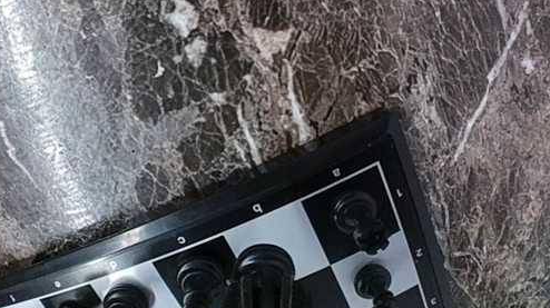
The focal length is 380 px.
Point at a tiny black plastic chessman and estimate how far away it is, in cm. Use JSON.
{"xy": [374, 280], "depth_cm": 13.7}
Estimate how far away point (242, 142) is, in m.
0.150
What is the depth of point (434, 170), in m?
0.157
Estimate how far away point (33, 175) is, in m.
0.146
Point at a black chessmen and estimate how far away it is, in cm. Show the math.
Pixel: (354, 209)
Edges: (343, 232), (375, 216)
Size in pixels = √((375 - 343)² + (232 - 216)²) = 36 px
Physical size ≈ 1.3 cm
Depth = focal length × physical size / size in pixels = 380 × 1.3 / 36 = 13.7 cm
